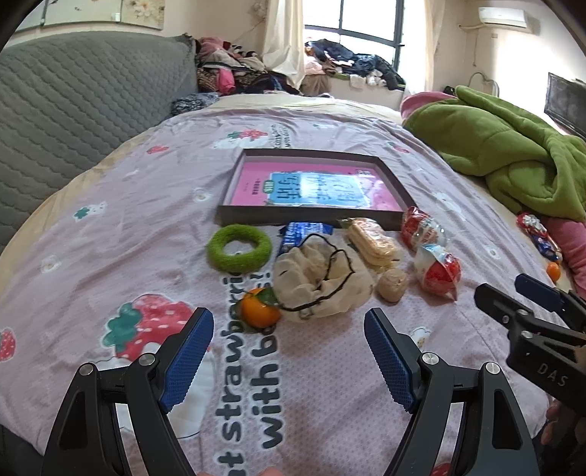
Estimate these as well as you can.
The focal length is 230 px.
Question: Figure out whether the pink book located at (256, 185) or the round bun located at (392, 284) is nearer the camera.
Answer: The round bun

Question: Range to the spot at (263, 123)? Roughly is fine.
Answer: Approximately 72 cm

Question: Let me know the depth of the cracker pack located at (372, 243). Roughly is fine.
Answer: Approximately 26 cm

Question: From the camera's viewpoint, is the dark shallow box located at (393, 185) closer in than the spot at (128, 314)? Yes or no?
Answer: No

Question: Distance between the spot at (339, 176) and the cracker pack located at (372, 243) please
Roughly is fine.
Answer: Approximately 23 cm

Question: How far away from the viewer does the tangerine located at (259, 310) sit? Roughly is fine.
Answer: Approximately 19 cm

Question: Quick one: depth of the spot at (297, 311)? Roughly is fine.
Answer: Approximately 16 cm

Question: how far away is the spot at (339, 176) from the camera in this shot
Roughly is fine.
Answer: Approximately 45 cm

